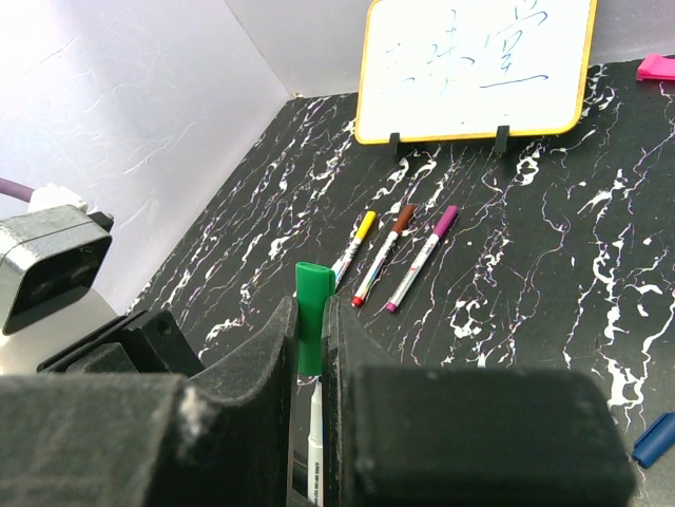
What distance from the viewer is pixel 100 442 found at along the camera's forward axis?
0.100 feet

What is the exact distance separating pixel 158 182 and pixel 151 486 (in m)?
0.807

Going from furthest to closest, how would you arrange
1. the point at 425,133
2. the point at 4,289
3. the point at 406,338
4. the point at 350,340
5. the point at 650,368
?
the point at 425,133 > the point at 406,338 > the point at 650,368 > the point at 4,289 > the point at 350,340

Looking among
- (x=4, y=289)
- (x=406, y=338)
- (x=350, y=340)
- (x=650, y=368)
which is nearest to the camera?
(x=350, y=340)

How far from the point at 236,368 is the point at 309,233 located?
514 millimetres

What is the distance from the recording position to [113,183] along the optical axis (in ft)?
2.304

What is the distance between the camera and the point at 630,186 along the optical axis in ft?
1.283

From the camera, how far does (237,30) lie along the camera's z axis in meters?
0.812

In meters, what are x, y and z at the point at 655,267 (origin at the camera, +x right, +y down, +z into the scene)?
(0.262, 0.008, 0.338)

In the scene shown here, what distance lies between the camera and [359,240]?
522 millimetres

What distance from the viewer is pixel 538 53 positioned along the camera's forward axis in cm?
45.6

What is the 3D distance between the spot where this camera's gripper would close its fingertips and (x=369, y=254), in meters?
0.364

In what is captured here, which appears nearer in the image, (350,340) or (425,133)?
(350,340)

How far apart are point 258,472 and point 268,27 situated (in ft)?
2.842

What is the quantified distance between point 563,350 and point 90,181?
712mm

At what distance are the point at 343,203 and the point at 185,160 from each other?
1.213ft

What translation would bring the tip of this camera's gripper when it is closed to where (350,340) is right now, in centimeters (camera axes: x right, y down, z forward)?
(1.1, 0.3, -5.0)

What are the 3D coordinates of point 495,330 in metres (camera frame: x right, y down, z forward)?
(0.143, 0.066, 0.376)

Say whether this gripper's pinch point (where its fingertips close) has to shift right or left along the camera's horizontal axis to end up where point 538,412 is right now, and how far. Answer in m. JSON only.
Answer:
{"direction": "right", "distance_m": 0.024}

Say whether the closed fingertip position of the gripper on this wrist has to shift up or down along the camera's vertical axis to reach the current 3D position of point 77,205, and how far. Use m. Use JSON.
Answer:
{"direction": "up", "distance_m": 0.039}

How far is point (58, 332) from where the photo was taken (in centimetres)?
17.3

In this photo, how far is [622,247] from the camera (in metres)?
0.361

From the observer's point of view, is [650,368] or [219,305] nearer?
[650,368]

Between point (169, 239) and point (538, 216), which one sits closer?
point (538, 216)

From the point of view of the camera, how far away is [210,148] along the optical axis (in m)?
0.815

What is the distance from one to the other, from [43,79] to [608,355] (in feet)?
2.581

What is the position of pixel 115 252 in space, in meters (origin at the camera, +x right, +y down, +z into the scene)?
(-0.392, -0.008, 0.725)
